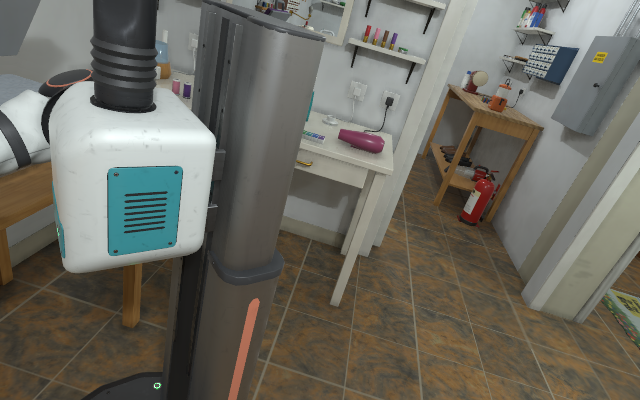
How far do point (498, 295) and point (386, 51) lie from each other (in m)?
1.590

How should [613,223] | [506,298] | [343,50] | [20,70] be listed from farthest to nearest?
[506,298], [613,223], [343,50], [20,70]

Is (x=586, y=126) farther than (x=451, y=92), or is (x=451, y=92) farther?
(x=451, y=92)

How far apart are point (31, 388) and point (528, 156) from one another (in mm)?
3249

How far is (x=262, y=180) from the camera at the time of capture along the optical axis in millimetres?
470

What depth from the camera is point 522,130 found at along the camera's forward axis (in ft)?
9.458

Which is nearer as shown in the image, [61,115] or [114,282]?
[61,115]

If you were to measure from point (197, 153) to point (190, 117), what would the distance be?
60 millimetres

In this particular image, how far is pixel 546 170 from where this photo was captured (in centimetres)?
261.7

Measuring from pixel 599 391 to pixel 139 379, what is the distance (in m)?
2.008

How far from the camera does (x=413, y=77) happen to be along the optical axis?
71.07 inches

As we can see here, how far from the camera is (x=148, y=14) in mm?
385

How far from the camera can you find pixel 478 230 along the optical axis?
3023mm

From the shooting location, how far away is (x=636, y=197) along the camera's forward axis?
1867 mm

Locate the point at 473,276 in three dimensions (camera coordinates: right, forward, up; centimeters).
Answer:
(98.4, 237.7, -49.1)

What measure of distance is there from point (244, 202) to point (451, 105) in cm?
428.7

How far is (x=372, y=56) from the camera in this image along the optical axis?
5.893 feet

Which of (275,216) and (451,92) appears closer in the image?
(275,216)

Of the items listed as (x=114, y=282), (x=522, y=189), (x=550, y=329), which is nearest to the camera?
(x=114, y=282)

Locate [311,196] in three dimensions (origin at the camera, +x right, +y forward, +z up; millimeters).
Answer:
(-50, 2162, 20)

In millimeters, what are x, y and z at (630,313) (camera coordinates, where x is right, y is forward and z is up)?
(2061, 2461, -753)

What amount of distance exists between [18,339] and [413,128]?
72.27 inches

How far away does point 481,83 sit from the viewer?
3577 mm
